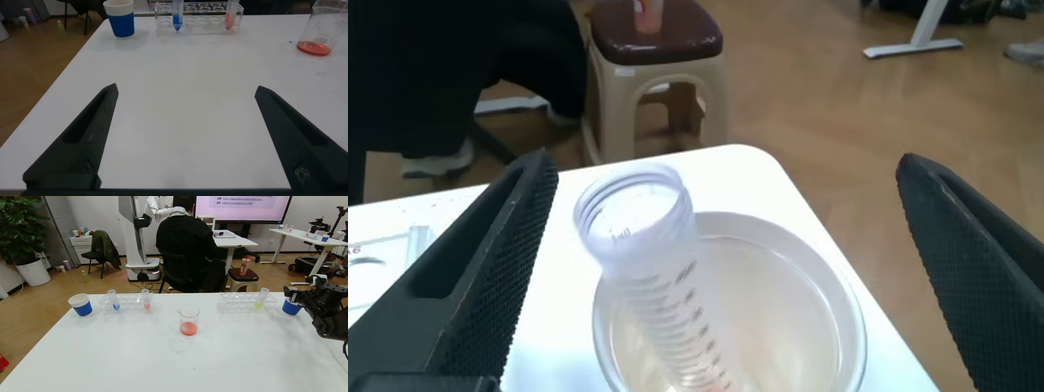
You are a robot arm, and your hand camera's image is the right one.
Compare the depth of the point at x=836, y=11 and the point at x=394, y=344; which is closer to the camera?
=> Should be the point at x=394, y=344.
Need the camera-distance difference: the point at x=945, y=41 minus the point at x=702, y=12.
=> Roughly 1.03 m farther from the camera.
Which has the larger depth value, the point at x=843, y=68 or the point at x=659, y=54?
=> Farther: the point at x=843, y=68
